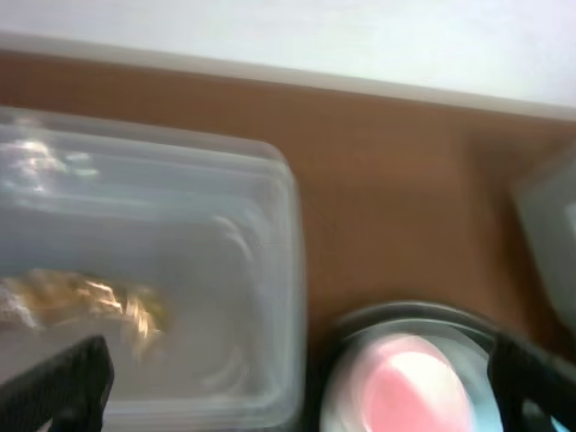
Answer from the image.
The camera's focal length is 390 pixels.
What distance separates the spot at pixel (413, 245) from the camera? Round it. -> 42 centimetres, roughly.
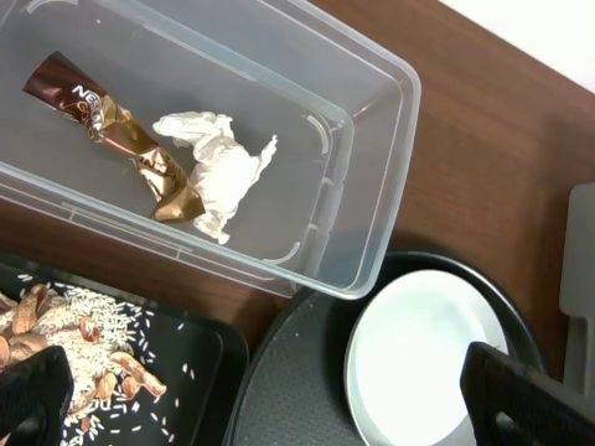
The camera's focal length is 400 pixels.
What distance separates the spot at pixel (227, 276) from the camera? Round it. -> 34 centimetres, roughly.
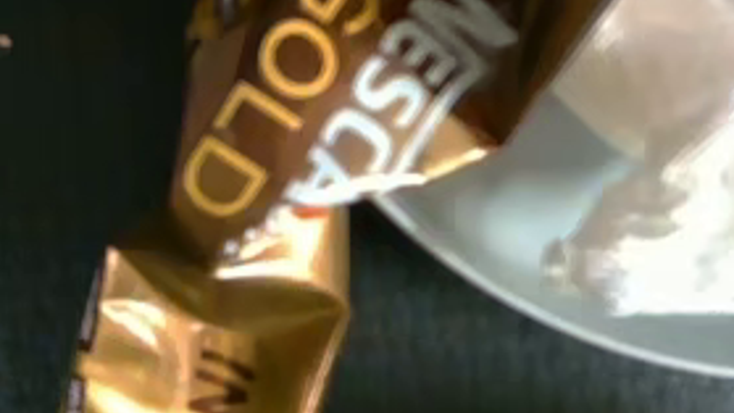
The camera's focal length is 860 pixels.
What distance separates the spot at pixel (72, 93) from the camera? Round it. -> 14 centimetres, roughly.
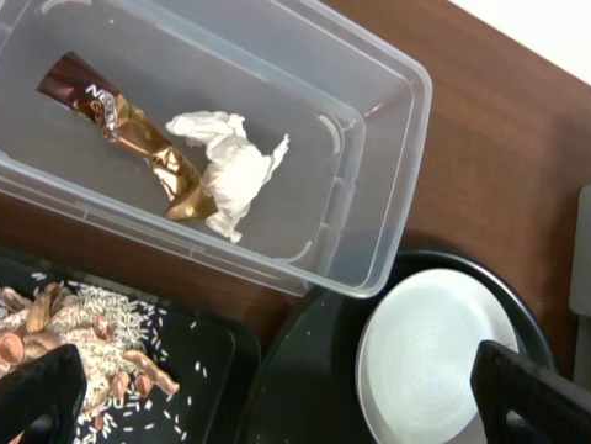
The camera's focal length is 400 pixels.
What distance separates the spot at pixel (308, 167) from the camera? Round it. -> 38 centimetres, roughly.
